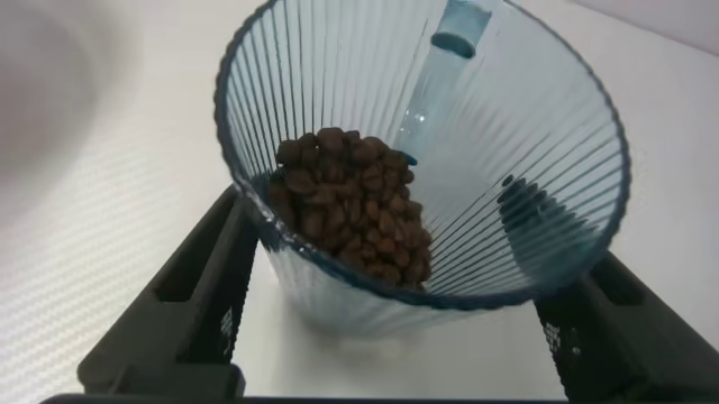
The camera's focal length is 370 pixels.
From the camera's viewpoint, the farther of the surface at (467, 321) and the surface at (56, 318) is the surface at (467, 321).
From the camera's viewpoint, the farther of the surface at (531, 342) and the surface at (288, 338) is the surface at (531, 342).
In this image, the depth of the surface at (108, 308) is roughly 5 inches.
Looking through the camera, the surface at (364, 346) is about 6 inches away.
